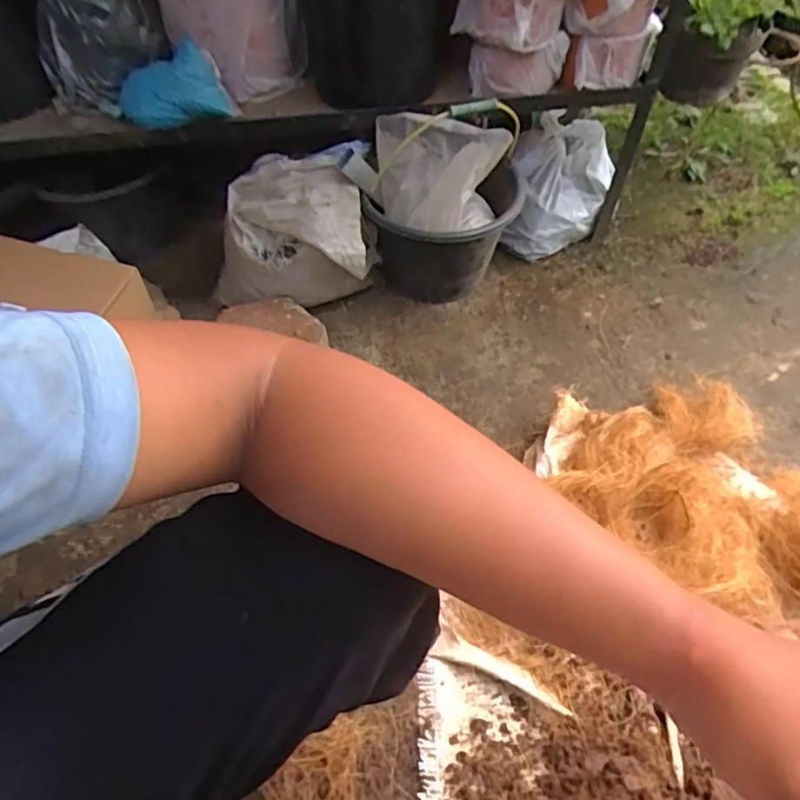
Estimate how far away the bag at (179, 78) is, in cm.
85.8
